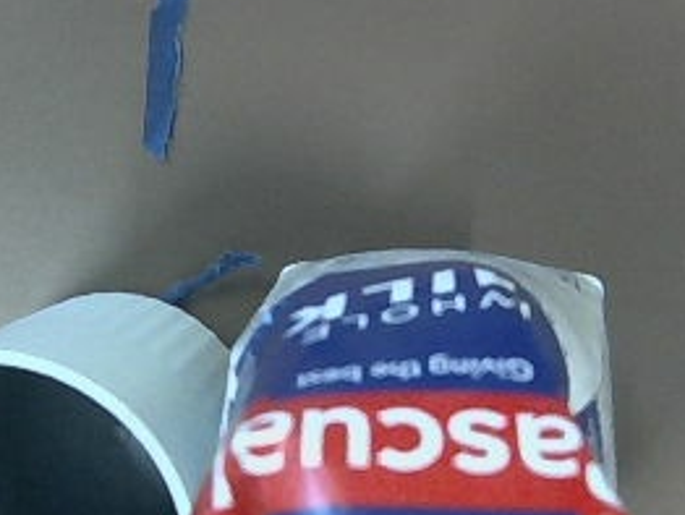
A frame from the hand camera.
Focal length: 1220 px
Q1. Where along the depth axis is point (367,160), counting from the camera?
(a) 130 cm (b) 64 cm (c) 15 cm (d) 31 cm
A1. d

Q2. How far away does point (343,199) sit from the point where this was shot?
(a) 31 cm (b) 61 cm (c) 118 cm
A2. a

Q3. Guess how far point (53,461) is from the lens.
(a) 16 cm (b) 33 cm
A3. b

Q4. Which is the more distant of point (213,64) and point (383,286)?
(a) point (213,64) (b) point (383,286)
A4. a

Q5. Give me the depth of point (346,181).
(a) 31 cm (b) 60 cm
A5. a

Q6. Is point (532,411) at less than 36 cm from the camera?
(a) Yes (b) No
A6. a

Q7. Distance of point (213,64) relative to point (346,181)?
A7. 5 cm

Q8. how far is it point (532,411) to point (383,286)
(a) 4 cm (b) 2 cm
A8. a

